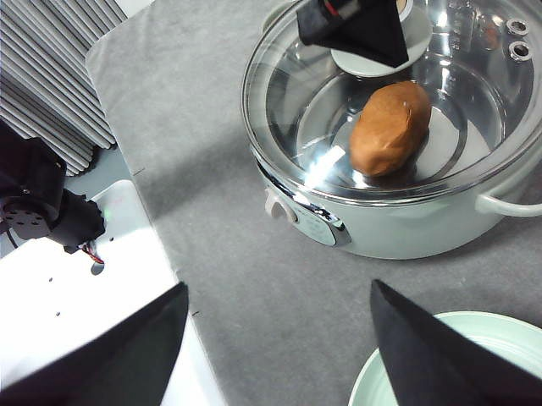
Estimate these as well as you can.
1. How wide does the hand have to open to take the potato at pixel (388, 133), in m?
around 0.058m
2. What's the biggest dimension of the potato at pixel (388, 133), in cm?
around 8.9cm
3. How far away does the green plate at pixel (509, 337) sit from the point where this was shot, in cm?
around 30.4cm
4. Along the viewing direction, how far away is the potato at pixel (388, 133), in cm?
around 31.6cm
